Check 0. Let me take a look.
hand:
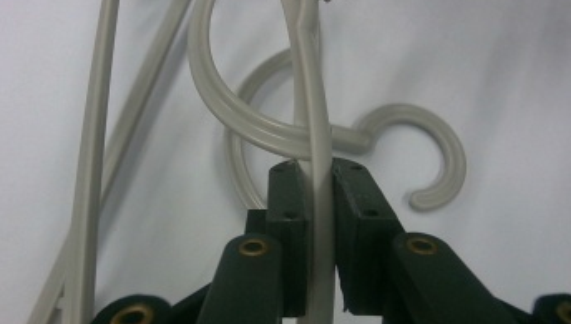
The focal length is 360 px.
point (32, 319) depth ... 0.16m
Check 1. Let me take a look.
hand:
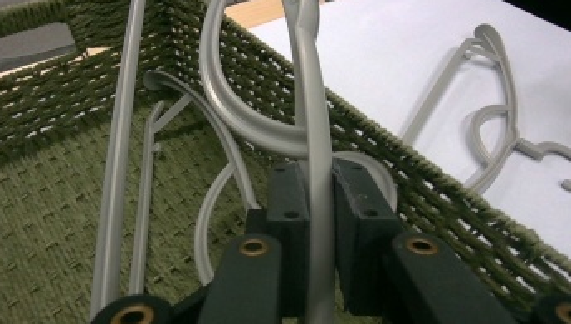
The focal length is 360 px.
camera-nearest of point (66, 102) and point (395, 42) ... point (66, 102)
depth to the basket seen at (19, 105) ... 0.30m
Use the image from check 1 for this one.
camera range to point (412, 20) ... 0.56m
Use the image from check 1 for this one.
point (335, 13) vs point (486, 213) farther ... point (335, 13)
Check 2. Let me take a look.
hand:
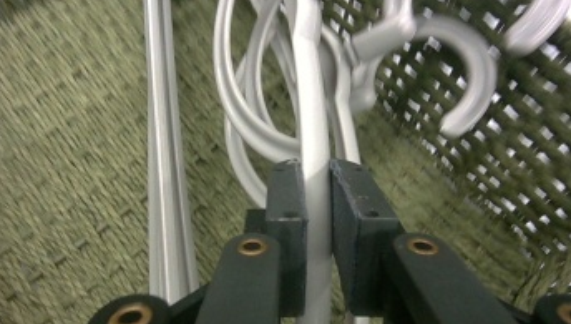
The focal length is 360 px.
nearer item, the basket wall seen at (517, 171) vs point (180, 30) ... the basket wall seen at (517, 171)
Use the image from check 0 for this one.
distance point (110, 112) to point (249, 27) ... 0.11m
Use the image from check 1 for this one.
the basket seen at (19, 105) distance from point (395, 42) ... 0.46m
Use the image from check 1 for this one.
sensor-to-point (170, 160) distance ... 0.32m
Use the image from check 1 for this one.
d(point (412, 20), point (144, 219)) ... 0.50m
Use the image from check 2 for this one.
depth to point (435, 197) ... 0.23m
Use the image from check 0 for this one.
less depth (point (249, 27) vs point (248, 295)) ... point (248, 295)
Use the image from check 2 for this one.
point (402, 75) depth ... 0.22m
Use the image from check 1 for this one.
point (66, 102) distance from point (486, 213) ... 0.34m
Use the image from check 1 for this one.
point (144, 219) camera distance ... 0.28m
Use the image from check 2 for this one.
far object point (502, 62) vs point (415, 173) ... point (415, 173)
